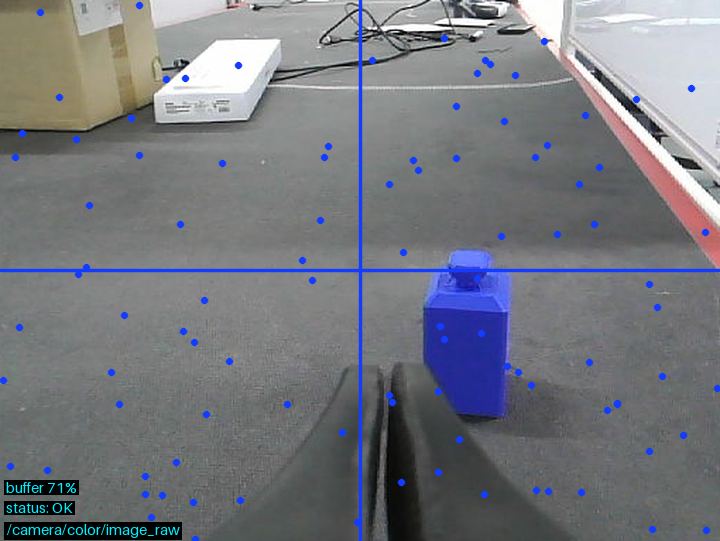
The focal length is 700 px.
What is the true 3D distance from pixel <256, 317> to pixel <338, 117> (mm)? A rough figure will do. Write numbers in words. Six hundred twenty-nine millimetres.
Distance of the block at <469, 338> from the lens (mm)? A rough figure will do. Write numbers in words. Three hundred eighty-one millimetres.
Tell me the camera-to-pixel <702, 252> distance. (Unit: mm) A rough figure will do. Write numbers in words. Five hundred ninety-two millimetres.
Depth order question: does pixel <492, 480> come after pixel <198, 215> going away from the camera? No.
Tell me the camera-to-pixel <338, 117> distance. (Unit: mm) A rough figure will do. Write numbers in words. One thousand eighty-nine millimetres.
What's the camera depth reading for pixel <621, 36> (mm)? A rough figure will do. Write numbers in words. One thousand one hundred twenty-eight millimetres.
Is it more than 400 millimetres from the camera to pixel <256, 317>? Yes.
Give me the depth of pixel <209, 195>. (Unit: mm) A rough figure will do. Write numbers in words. Seven hundred eighty millimetres.
